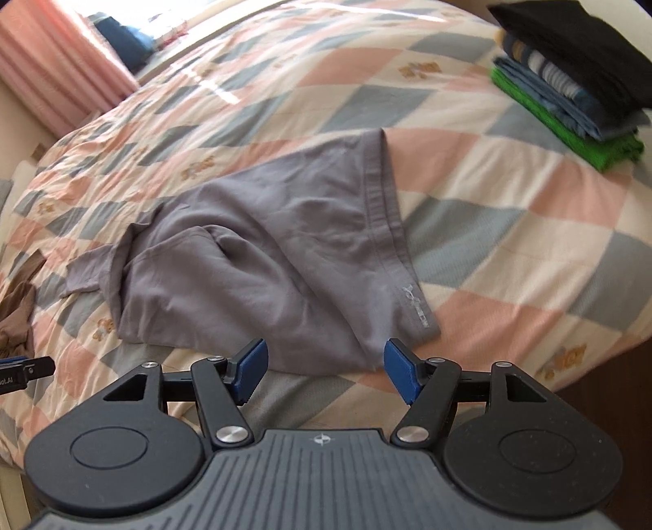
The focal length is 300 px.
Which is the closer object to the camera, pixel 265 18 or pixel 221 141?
pixel 221 141

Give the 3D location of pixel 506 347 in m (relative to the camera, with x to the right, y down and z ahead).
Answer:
(0.191, 0.073, 0.274)

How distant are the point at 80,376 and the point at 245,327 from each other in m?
0.419

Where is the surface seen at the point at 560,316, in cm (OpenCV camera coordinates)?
(25.9, 4.2, 25.9)

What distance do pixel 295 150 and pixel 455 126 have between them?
26.5cm

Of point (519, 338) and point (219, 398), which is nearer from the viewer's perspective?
point (219, 398)

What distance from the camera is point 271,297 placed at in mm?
360

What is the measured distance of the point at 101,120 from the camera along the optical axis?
3.296 feet

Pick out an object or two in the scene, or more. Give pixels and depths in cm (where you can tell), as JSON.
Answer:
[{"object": "grey shirt", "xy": [414, 306], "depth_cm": 30.0}, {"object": "pink curtain", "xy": [71, 60]}]

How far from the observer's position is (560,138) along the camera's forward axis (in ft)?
1.115

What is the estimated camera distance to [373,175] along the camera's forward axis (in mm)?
383

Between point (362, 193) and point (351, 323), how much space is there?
0.170 m

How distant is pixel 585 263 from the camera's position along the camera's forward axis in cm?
26.1

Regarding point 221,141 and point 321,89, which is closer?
point 321,89

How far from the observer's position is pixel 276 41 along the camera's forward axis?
742mm

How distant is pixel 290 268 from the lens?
1.194ft

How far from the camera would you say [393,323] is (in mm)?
301

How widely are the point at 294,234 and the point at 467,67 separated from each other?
490 mm
